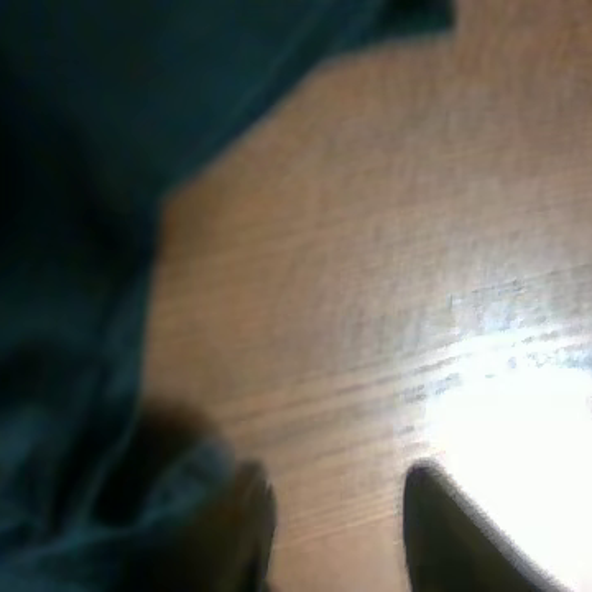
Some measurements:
Q1. The dark fabric located at 17,115: still ahead of the fingertips after they advance 30 mm in the direction they face? Reply YES or NO.
A1. YES.

Q2. Determine the lateral and vertical displacement of the end effector required to align it with the dark fabric located at 17,115 in the gripper's frame. Roughly is fine.
A2. Left 71 mm, then up 58 mm.

